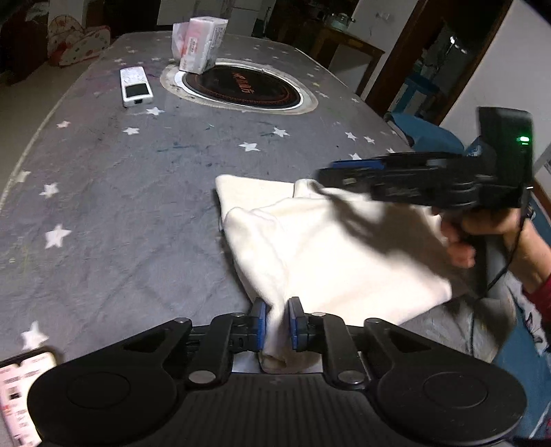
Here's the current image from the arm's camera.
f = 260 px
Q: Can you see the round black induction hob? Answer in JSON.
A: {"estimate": true}
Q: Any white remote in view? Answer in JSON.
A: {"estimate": true}
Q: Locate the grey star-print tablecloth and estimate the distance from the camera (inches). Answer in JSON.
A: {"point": [121, 193], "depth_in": 7.9}
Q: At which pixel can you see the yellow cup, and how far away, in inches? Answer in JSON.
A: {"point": null, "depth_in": null}
